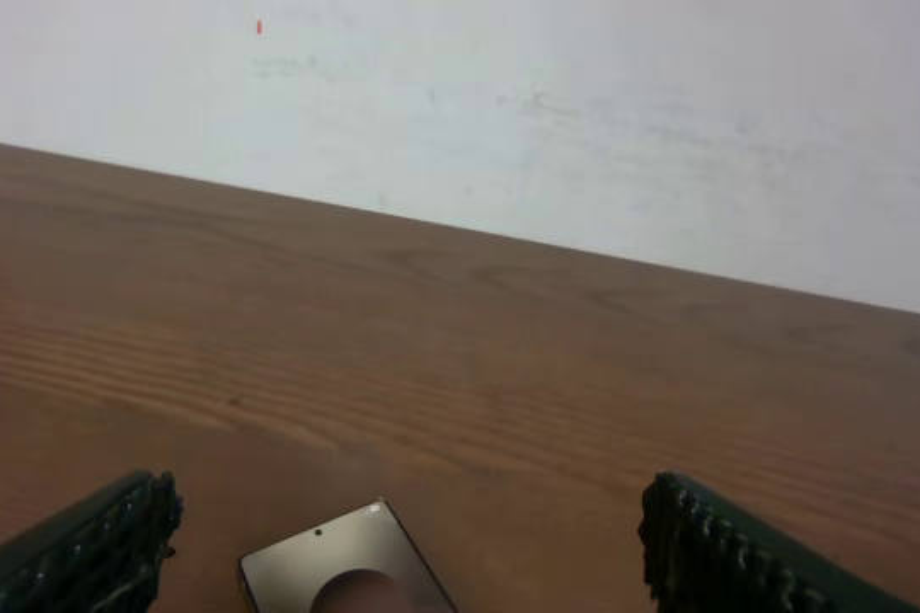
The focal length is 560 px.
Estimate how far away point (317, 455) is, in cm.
31.1
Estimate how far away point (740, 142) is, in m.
0.56
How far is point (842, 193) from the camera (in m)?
0.58
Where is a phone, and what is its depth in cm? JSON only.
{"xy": [348, 567], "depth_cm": 24.6}
